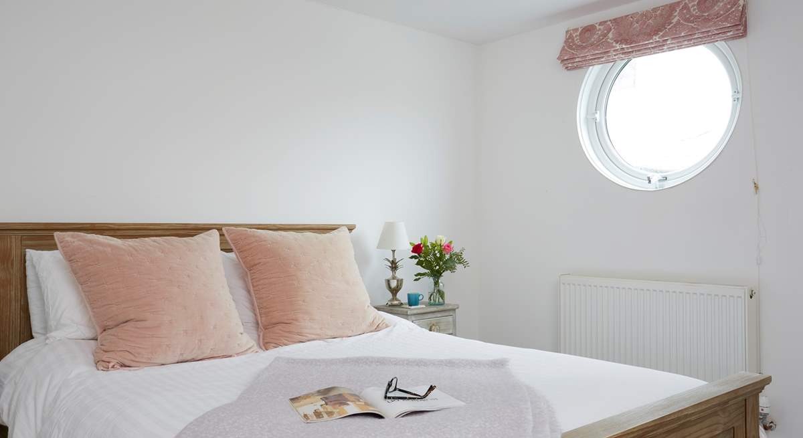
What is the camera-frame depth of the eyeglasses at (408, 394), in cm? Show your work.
Edge pixels: (386, 383), (432, 393)
Physical span across the line of sight ≈ 11.8 cm
Span in pixels = √((432 - 386)² + (393 - 383)²) = 47 px
Focal length ≈ 630 px
Depth = focal length × physical span / span in pixels = 630 × 11.8 / 47 = 158.2 cm
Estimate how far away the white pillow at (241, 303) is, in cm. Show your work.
Edge pixels: (229, 252), (255, 343)
Physical span across the line of sight ≈ 39.1 cm
Span in pixels = √((255 - 229)² + (343 - 252)²) = 95 px
Depth = focal length × physical span / span in pixels = 630 × 39.1 / 95 = 259.3 cm
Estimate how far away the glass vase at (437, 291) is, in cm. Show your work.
Edge pixels: (436, 278), (436, 305)
Physical span across the line of sight ≈ 15.4 cm
Span in pixels = 305 - 278 = 27 px
Depth = focal length × physical span / span in pixels = 630 × 15.4 / 27 = 359.3 cm
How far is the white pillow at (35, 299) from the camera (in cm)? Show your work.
Edge pixels: (33, 249), (38, 338)
Physical span across the line of sight ≈ 33.3 cm
Span in pixels = √((38 - 33)² + (338 - 249)²) = 89 px
Depth = focal length × physical span / span in pixels = 630 × 33.3 / 89 = 235.7 cm
